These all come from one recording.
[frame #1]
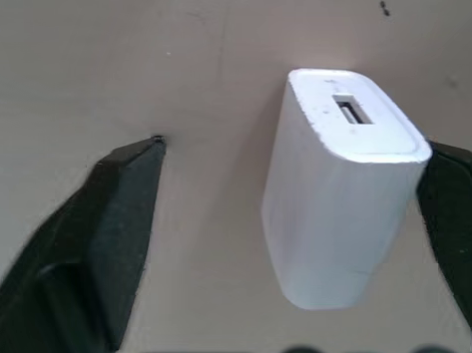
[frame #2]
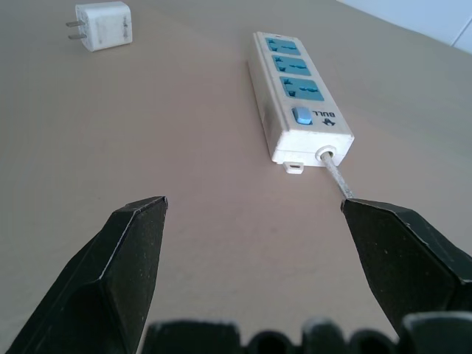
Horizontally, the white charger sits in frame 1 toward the right.
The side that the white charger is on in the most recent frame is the left.
